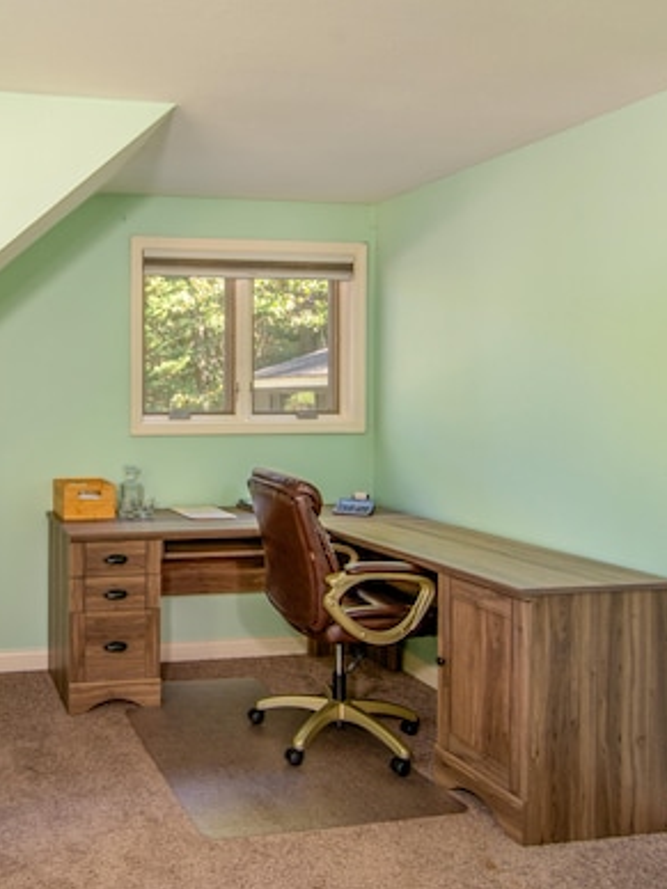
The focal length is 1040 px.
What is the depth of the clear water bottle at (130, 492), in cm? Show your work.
Opposite edges: (132, 464), (132, 519)
Physical size ≈ 25.1 cm
Size in the image = 519 - 464 = 55 px
Distance from the camera = focal length · physical size / size in the image = 1040 · 25.1 / 55 = 474.6 cm
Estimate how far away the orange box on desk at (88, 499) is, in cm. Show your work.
Opposite edges: (52, 499), (117, 499)
Physical size ≈ 28.2 cm
Size in the image = 117 - 52 = 65 px
Distance from the camera = focal length · physical size / size in the image = 1040 · 28.2 / 65 = 451.2 cm
